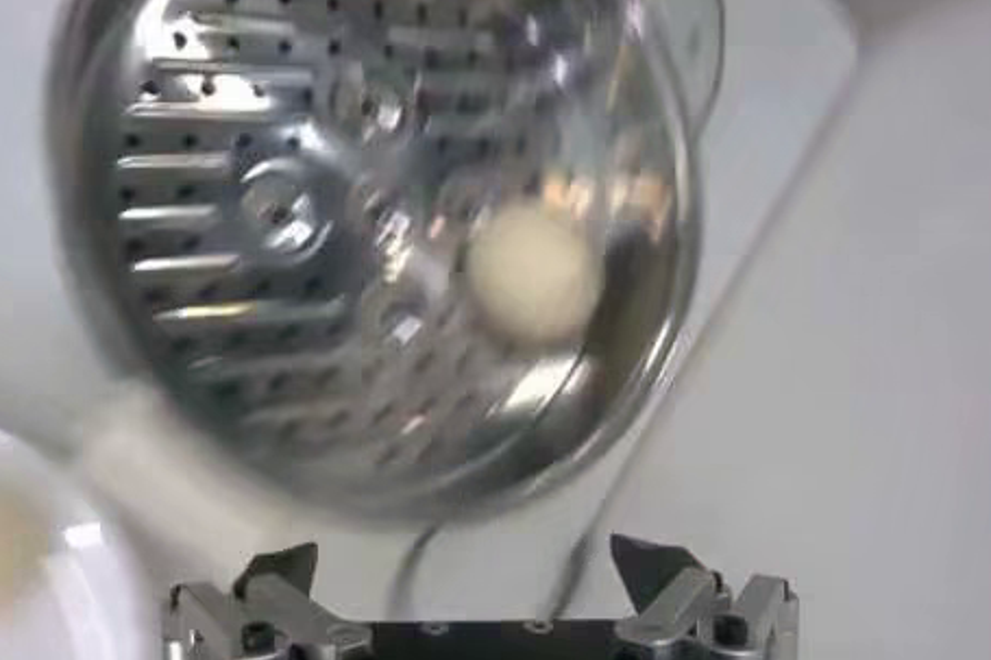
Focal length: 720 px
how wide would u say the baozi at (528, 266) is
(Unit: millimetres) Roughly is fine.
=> 63 millimetres
